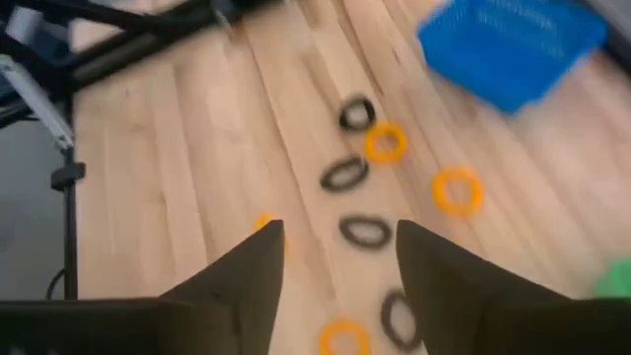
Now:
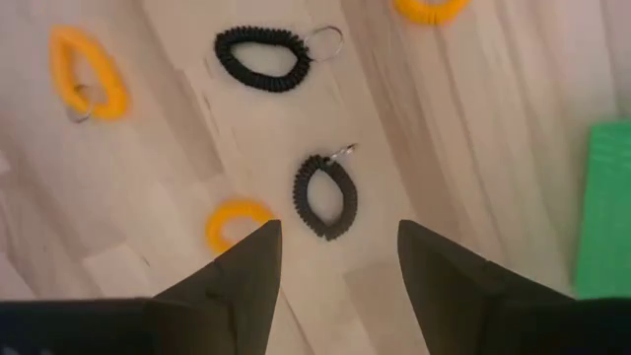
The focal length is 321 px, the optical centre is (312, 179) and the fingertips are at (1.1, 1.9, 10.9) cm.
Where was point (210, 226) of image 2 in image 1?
[323, 337]
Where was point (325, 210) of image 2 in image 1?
[404, 331]
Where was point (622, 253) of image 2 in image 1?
out of view
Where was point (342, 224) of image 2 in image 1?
[416, 343]
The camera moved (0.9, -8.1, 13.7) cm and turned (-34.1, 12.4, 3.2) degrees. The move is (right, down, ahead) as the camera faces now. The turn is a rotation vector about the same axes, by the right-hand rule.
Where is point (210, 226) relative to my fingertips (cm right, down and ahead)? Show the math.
In image 1: (323, 337)
Lens distortion: small
Without the rotation = (323, 337) rotated by (34.1, -12.4, -3.2) degrees = (256, 136)
Parallax in y = 136 - 226 = -90 px
Pixels from centre = 136 - 179 = -43 px
Depth = (focal length × move down - pixels from centre × move ahead) / parallax = (321 × (-8.1) - (-43) × 13.7) / (-90) = (-2600.1 - (-589.1)) / (-90) = -2011 / (-90) = 22.3 cm
Right of the camera = (x - centre x) × depth / focal length = (210 - 312) × 22.3 / 321 = -7.1 cm
Down from the camera = (y - centre y) × depth / focal length = (226 - 179) × 22.3 / 321 = 3.3 cm
From the fingertips = (right, down, depth) - fingertips = (-7.1, 3.3, 22.3) - (1.1, 1.9, 10.9) = (-8.2, 1.4, 11.4) cm
If I closed now, would that point be between the fingertips? no
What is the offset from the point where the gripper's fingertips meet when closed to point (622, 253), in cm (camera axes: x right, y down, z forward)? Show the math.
In image 1: out of view, so can't triangulate
Estimated depth ≈ 18.8 cm
Right of the camera ≈ 18.4 cm
Down from the camera ≈ 4.4 cm
From the fingertips = (right, down, depth) - fingertips = (18.4, 4.4, 18.8) - (1.1, 1.9, 10.9) = (17.3, 2.5, 7.9) cm
If I closed now, would that point be between the fingertips? no
